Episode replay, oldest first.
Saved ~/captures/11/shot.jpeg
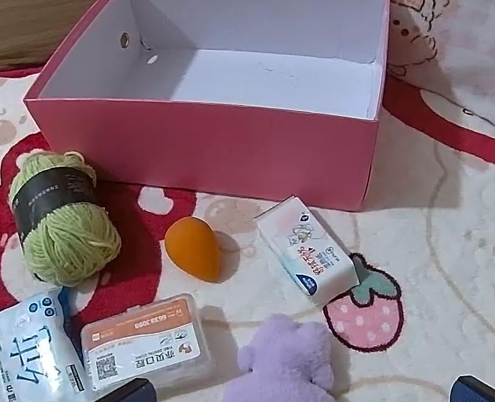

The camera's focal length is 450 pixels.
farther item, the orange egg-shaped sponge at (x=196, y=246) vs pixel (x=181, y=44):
Pixel (x=181, y=44)
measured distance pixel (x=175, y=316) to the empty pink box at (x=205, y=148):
12.8 cm
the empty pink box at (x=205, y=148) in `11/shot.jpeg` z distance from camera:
35.0 cm
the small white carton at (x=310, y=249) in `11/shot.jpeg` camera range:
33.7 cm
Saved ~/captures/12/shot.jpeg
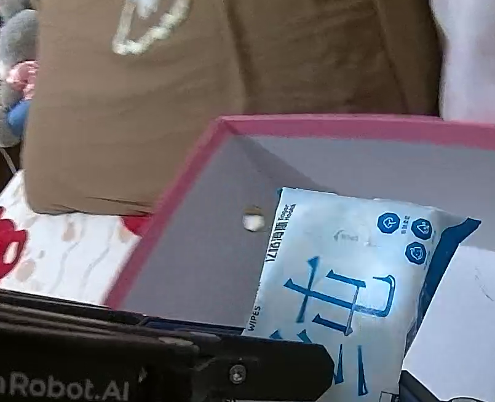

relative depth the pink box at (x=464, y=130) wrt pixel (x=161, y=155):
-20.5 cm
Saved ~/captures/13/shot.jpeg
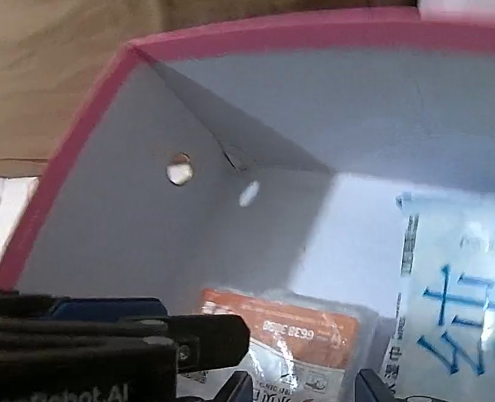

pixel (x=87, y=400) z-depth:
7.5 cm
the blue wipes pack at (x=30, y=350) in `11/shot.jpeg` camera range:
30.3 cm
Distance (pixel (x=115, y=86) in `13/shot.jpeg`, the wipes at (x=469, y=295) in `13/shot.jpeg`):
18.1 cm
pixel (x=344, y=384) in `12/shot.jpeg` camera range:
11.8 cm
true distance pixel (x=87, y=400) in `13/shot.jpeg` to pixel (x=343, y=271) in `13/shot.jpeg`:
15.9 cm
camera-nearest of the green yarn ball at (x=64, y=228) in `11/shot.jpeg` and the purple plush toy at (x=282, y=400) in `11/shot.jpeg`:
The purple plush toy
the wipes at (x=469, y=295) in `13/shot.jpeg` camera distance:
15.3 cm
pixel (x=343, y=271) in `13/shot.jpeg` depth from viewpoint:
21.5 cm
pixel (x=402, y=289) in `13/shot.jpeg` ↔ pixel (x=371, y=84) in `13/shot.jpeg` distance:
8.1 cm
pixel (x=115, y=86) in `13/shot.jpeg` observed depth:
21.1 cm
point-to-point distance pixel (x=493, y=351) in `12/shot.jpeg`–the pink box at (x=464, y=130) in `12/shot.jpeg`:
12.2 cm
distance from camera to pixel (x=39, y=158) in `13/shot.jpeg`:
37.8 cm
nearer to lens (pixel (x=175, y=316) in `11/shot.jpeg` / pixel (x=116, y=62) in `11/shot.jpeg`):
Pixel (x=175, y=316) in `11/shot.jpeg`
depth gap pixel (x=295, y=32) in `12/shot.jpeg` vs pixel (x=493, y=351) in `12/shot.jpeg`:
4.3 cm
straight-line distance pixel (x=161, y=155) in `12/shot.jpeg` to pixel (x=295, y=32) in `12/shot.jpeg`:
17.8 cm
